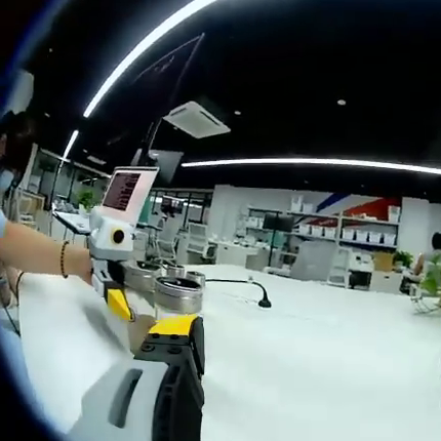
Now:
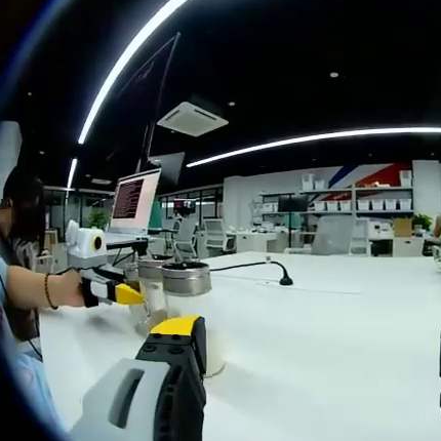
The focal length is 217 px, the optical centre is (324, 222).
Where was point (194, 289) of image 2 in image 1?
[185, 309]
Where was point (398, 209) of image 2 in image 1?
[381, 243]
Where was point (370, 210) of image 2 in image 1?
[354, 240]
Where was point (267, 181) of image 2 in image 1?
[256, 195]
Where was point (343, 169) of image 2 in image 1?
[332, 196]
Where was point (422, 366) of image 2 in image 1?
[389, 401]
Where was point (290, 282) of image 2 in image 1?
[269, 305]
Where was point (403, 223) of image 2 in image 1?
[385, 257]
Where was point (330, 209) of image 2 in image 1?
[314, 234]
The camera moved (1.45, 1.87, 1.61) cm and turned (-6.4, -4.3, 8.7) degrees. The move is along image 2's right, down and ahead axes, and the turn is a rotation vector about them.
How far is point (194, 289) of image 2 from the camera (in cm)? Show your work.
Same point in image 1: (185, 309)
Lens distortion: too large to triangulate
Estimated depth ~ 16.9 cm
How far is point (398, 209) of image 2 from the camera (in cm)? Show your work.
Same point in image 1: (381, 243)
Lens distortion: small
Without the rotation = (381, 243) rotated by (6.4, 4.3, -8.7) degrees = (399, 209)
Shift in x = 399 - 398 = 1 px, too small to triangulate
Estimated depth ~ 490.0 cm
